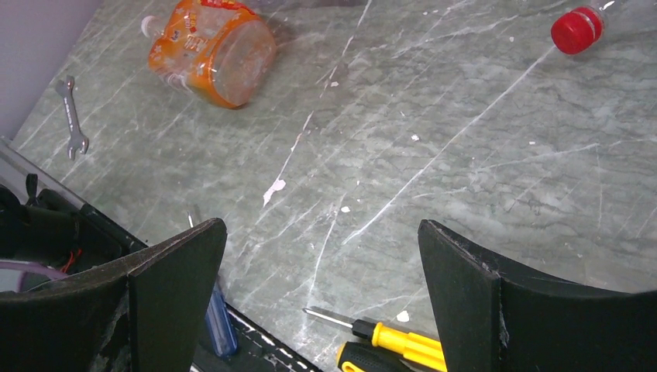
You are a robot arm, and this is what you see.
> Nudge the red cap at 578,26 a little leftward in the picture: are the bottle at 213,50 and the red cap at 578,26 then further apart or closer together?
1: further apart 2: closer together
2
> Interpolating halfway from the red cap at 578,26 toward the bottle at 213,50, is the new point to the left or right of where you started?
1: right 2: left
2
